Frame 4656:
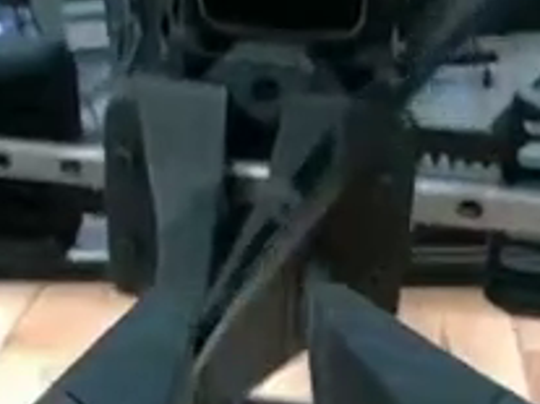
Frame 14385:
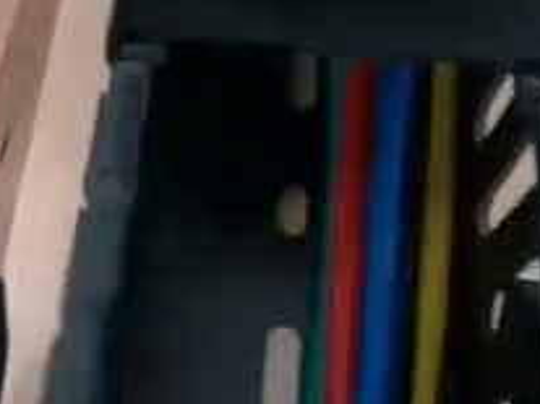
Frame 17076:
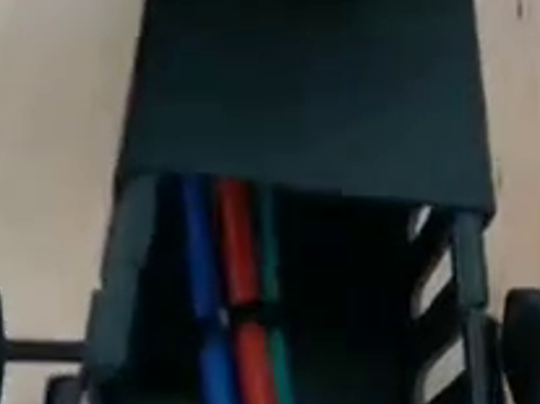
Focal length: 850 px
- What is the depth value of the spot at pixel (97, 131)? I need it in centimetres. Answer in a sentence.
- The spot at pixel (97, 131) appears at a camera distance of 17.1 centimetres.
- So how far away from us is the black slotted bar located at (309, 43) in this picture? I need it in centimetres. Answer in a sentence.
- The camera sees the black slotted bar located at (309, 43) at a depth of 13.1 centimetres.
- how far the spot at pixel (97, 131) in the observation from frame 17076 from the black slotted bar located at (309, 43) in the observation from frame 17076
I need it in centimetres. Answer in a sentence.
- Between the spot at pixel (97, 131) in the observation from frame 17076 and the black slotted bar located at (309, 43) in the observation from frame 17076, the distance is 5.8 centimetres.
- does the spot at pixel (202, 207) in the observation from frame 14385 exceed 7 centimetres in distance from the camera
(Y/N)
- Y.
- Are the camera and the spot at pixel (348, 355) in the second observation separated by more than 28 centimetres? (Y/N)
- N.
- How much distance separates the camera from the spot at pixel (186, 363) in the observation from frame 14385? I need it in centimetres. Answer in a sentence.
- The spot at pixel (186, 363) in the observation from frame 14385 is at a depth of 11.6 centimetres.
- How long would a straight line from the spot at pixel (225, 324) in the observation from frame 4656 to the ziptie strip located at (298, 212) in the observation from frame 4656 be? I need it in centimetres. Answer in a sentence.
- The vector from the spot at pixel (225, 324) in the observation from frame 4656 to the ziptie strip located at (298, 212) in the observation from frame 4656 has a length of 3.9 centimetres.
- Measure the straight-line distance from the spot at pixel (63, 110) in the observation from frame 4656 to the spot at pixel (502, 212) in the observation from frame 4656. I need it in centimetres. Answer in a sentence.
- The real-world distance between the spot at pixel (63, 110) in the observation from frame 4656 and the spot at pixel (502, 212) in the observation from frame 4656 is approximately 12.1 centimetres.
